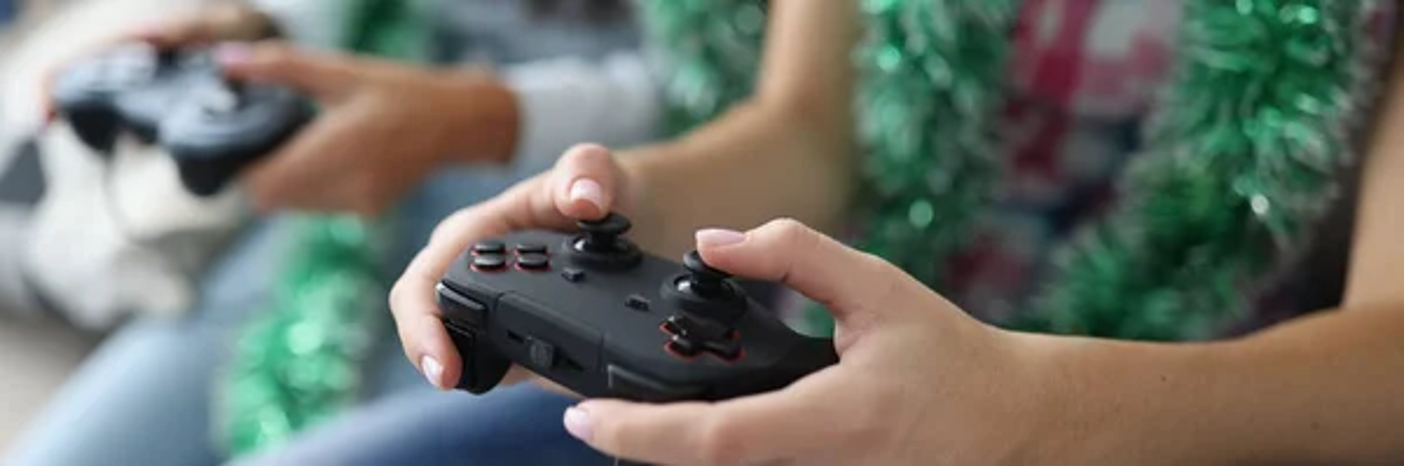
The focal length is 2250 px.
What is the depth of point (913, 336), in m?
0.744
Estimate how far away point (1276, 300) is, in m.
0.922
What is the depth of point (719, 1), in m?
1.028
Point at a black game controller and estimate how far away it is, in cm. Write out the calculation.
Pixel: (616, 321)
Edge pixels: (438, 289), (836, 359)
Apparent size = √((836 - 438)² + (359 - 289)²) = 404 px
True size ≈ 13.5 cm
Depth = focal length · true size / apparent size = 2250 · 13.5 / 404 = 75.2 cm
